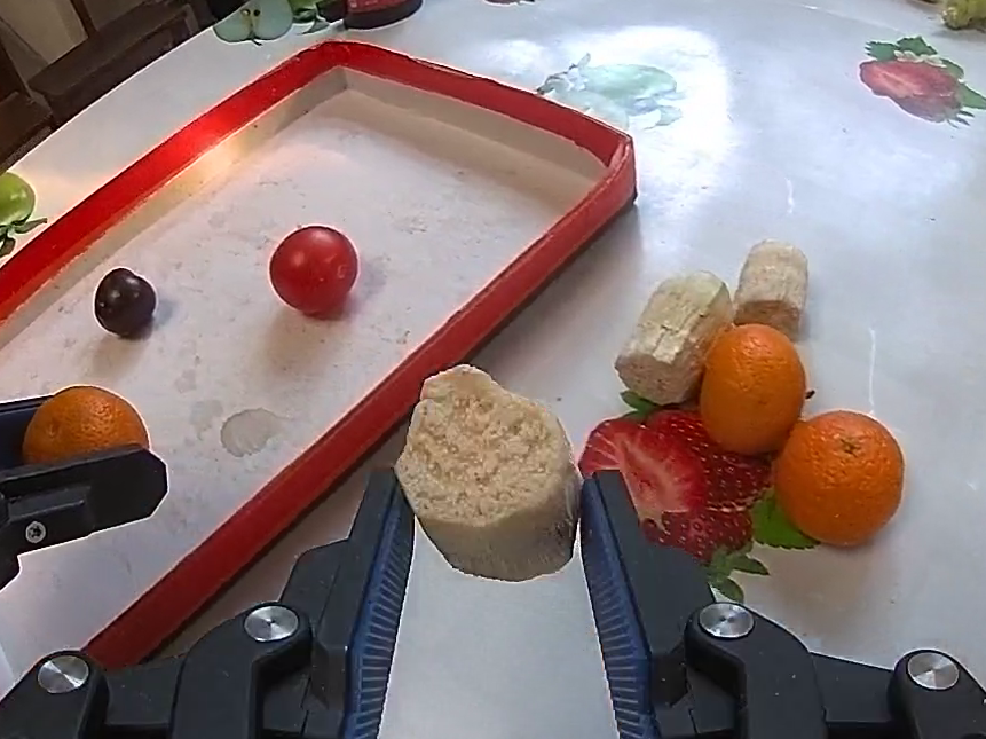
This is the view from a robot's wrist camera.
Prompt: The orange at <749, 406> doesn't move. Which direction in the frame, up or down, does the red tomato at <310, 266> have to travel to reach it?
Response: down

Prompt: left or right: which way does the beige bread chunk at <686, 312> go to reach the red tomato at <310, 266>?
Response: left

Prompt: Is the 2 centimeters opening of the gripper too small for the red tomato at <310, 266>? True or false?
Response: true

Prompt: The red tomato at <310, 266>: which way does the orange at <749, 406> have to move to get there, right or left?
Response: left

